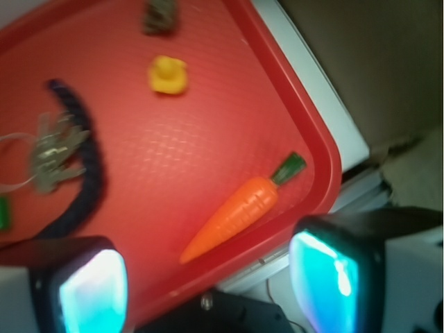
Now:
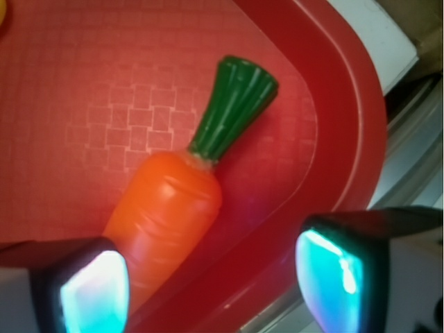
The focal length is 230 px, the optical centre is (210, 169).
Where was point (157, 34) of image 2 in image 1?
[255, 122]
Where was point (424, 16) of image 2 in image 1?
[376, 136]
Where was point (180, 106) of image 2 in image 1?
[258, 155]
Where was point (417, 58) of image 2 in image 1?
[368, 156]
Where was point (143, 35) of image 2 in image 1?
[249, 121]
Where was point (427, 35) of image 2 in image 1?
[378, 145]
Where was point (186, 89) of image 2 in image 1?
[262, 148]
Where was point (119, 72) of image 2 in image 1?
[236, 134]
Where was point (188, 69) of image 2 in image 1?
[265, 140]
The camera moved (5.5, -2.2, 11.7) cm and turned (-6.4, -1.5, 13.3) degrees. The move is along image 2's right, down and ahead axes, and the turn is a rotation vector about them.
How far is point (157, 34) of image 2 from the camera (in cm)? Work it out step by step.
Match in image 1: (255, 122)
Lens distortion: too large to triangulate
Depth by eye ≈ 9.2 cm
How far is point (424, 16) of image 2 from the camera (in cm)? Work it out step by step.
Match in image 1: (376, 136)
Lens distortion: too large to triangulate
Depth by eye ≈ 8.8 cm
